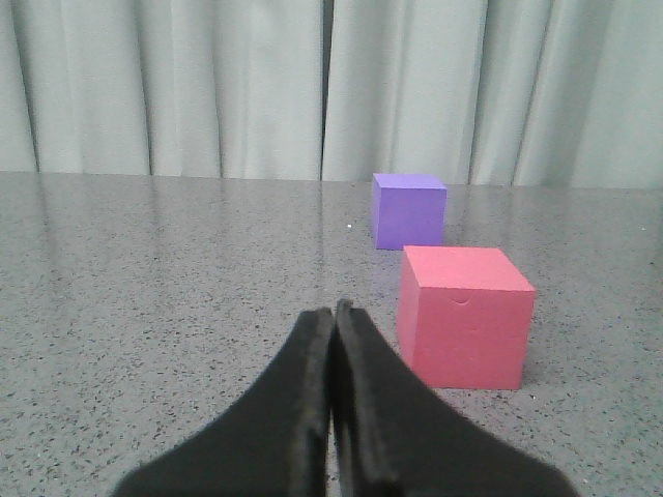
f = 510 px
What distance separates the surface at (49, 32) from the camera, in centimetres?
About 66.5 centimetres.
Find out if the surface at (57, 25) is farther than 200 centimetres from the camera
No
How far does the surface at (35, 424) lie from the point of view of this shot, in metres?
It's about 0.244 metres away.
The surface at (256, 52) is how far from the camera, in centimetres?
About 67.6 centimetres from the camera.
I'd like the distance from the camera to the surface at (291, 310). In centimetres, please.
I'd estimate 35.7 centimetres.
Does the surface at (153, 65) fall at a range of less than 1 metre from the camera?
Yes
